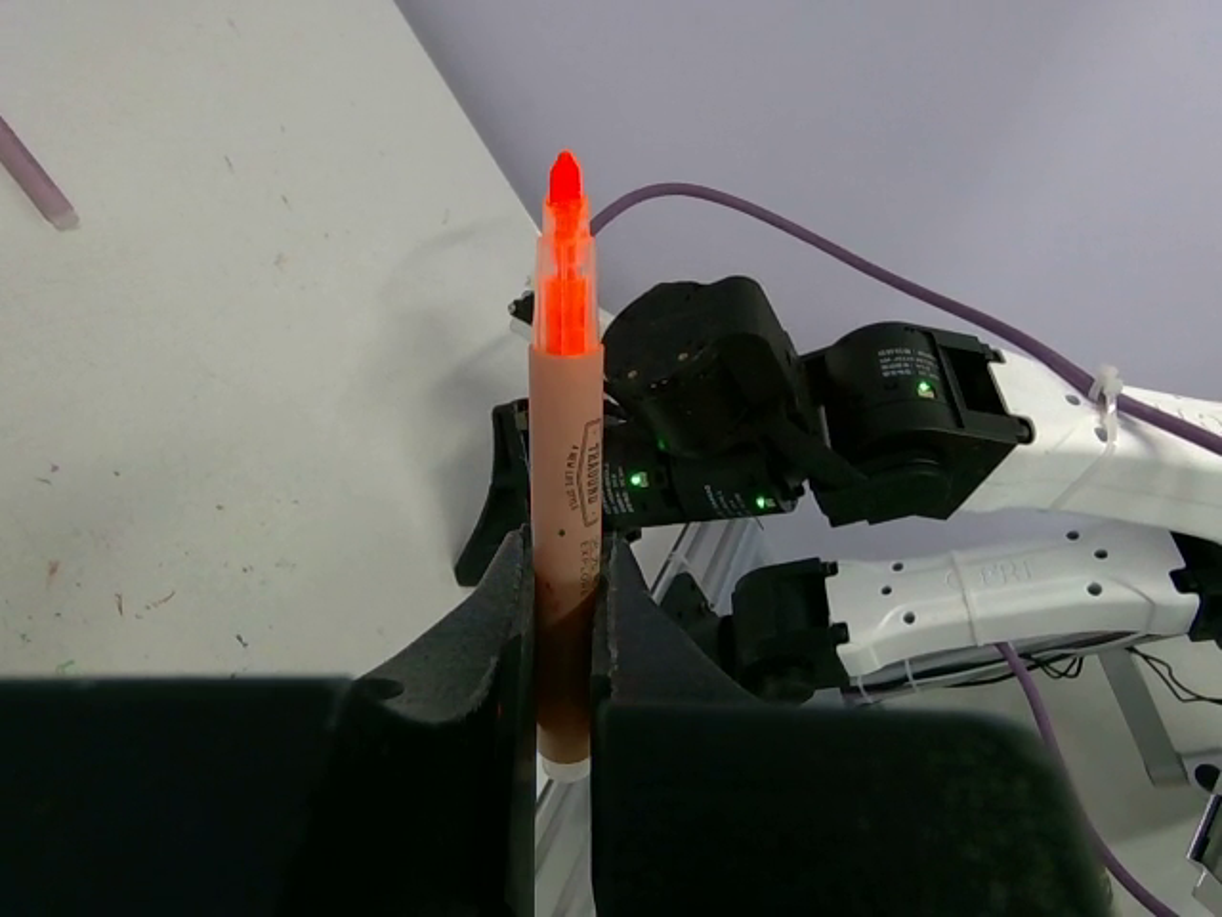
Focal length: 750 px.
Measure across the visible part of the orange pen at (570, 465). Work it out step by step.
Real size ≈ 1.1 cm
Endpoints: (529, 465), (600, 465)
Size in pixels = 600 - 529 = 71 px
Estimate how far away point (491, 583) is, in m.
0.111
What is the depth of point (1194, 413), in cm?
34.2
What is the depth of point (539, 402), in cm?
10.8
